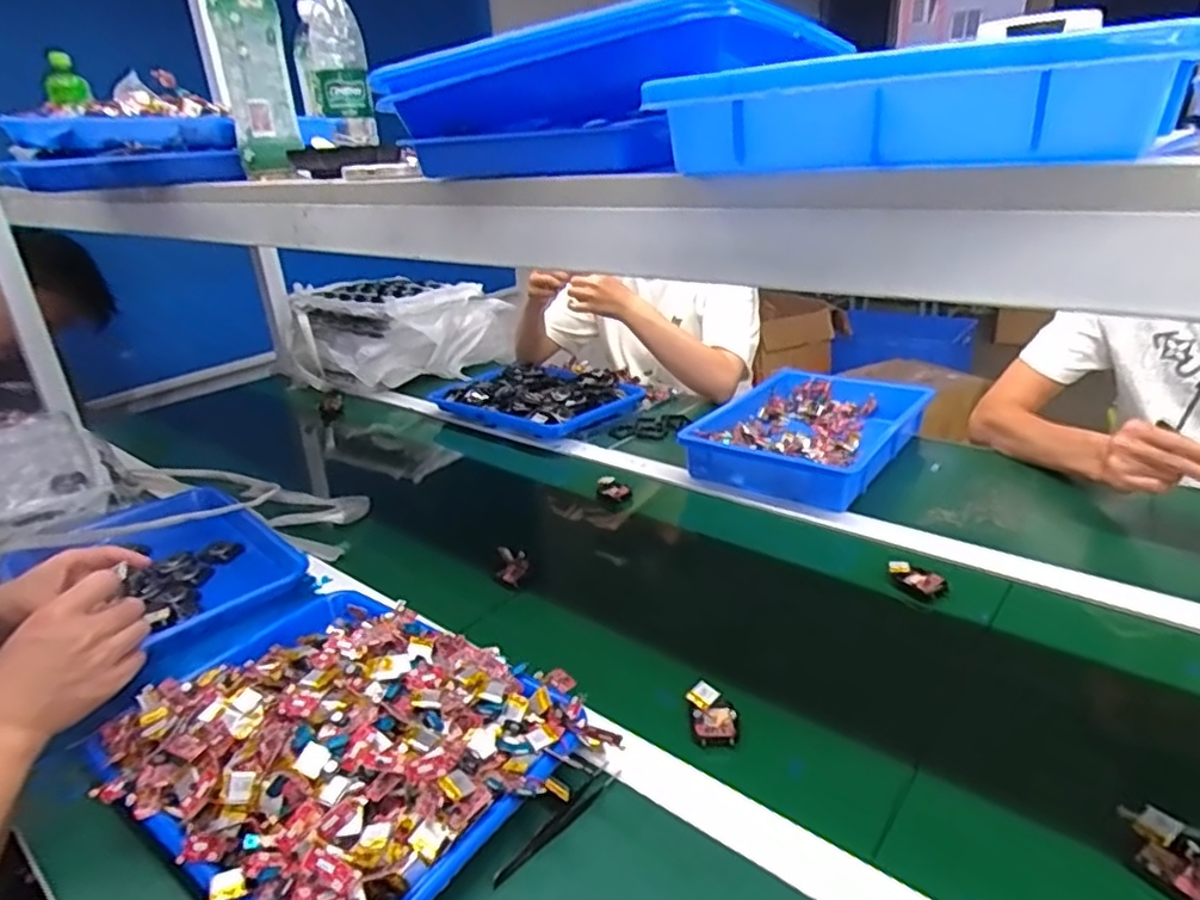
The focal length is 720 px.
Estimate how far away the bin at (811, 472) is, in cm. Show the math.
Opposite edges: (680, 430), (894, 458)
True span across the line of sight ≈ 31.6 cm
Span in pixels = √((894 - 680)² + (458 - 430)²) = 216 px
Distance = focal length × true span / span in pixels = 720 × 31.6 / 216 = 105.3 cm
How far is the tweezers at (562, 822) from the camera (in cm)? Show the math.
Opposite edges: (606, 772), (493, 889)
True span across the line of sight ≈ 11.3 cm
Span in pixels = √((606 - 493)² + (889 - 772)²) = 163 px
Distance = focal length × true span / span in pixels = 720 × 11.3 / 163 = 49.9 cm
